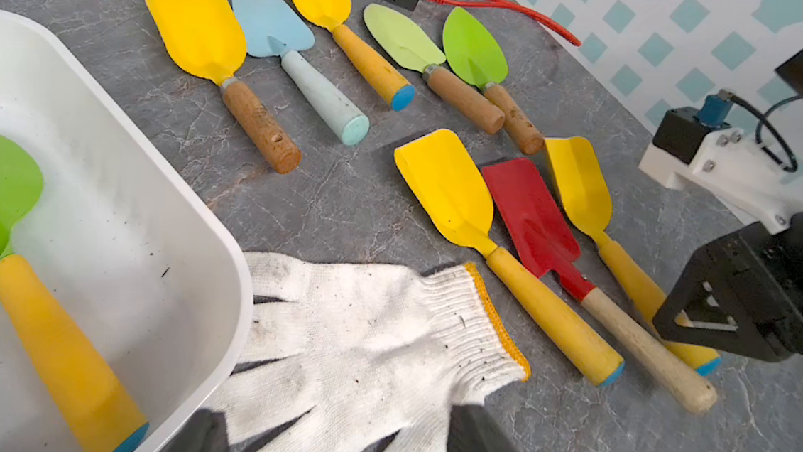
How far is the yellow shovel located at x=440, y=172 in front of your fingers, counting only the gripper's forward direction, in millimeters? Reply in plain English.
The yellow shovel located at x=440, y=172 lies ahead of the gripper tips, along the gripper axis, by 275 millimeters.
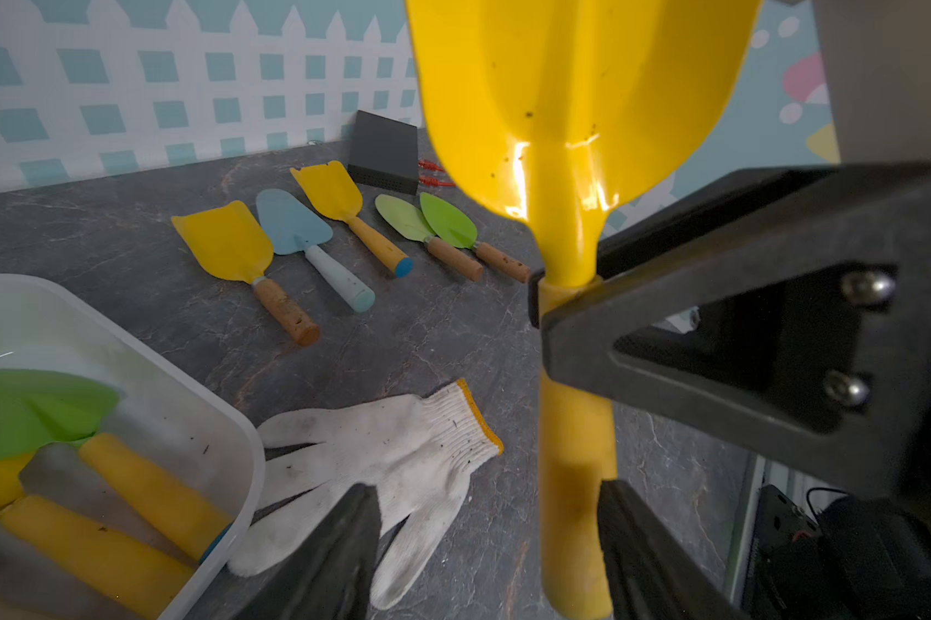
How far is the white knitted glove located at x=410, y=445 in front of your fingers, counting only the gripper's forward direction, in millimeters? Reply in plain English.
The white knitted glove located at x=410, y=445 lies ahead of the gripper tips, along the gripper axis, by 167 millimeters.
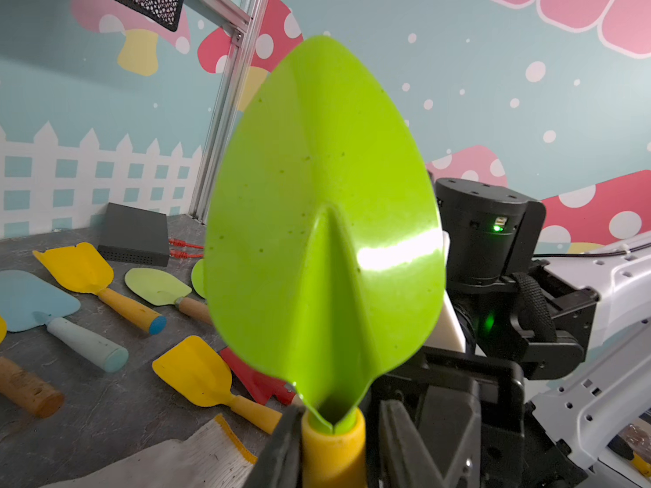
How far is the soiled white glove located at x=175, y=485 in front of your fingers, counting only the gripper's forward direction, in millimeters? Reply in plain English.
The soiled white glove located at x=175, y=485 lies ahead of the gripper tips, along the gripper axis, by 86 millimeters.
